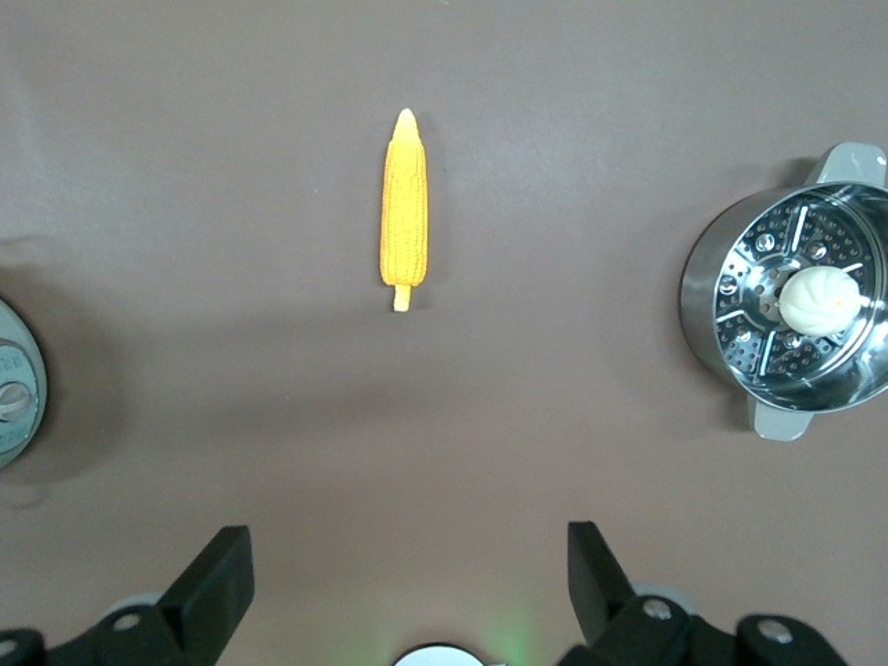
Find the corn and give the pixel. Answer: (404,208)
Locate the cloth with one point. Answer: No cloth in view, so I can't say.
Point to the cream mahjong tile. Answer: I can't see the cream mahjong tile here.
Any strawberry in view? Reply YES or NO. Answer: NO
